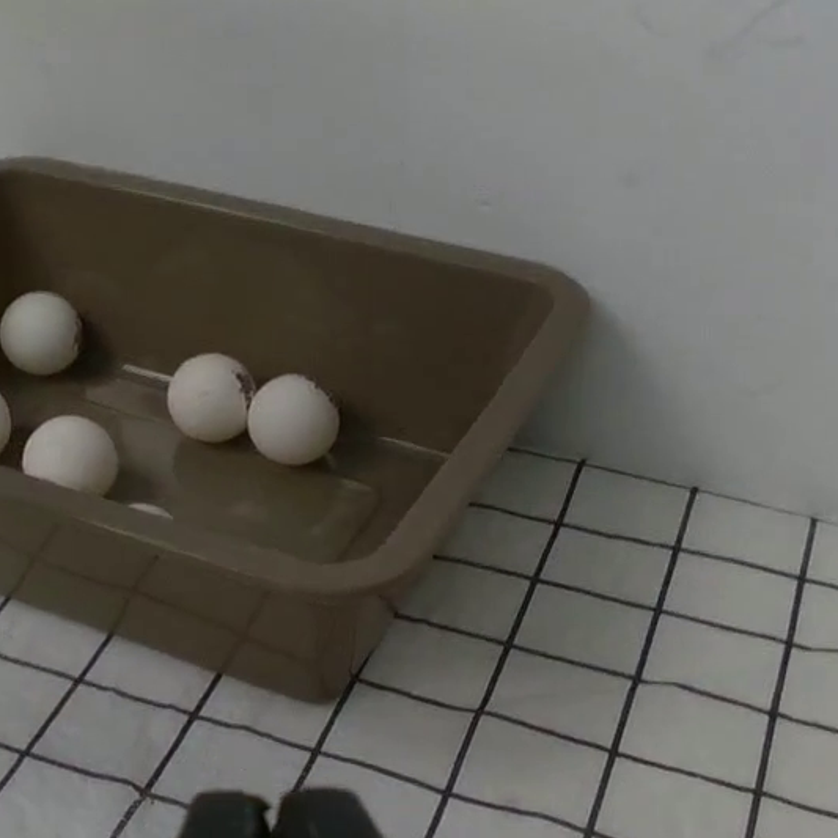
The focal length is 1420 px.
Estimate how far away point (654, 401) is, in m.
0.61
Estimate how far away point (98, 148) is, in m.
0.68
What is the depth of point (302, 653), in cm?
50.4
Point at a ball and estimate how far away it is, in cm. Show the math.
Pixel: (291, 419)
Edges: (252, 400), (333, 441)
Span in the image = sqrt((333 - 252)**2 + (441 - 400)**2) = 91 px
Real span ~ 4.1 cm
Depth = focal length * real span / span in the image = 1420 * 4.1 / 91 = 64.0 cm
